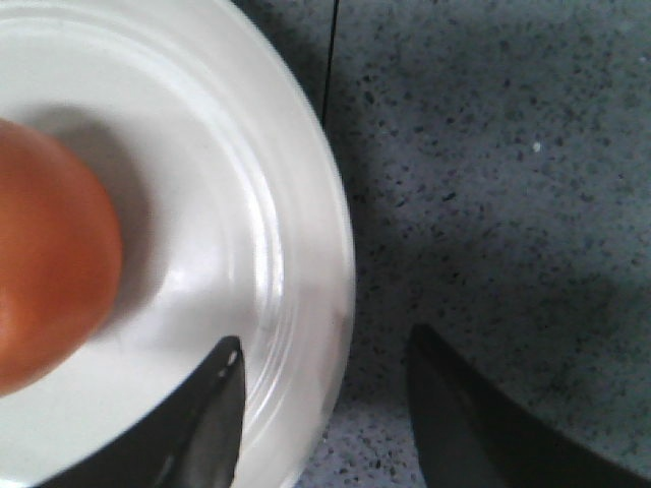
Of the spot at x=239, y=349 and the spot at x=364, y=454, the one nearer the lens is the spot at x=239, y=349.
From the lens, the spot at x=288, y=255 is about 6.1 in away.
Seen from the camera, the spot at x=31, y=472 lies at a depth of 6.5 in.
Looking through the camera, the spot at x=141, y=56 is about 6.1 in away.
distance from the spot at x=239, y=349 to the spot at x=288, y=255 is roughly 2.0 in
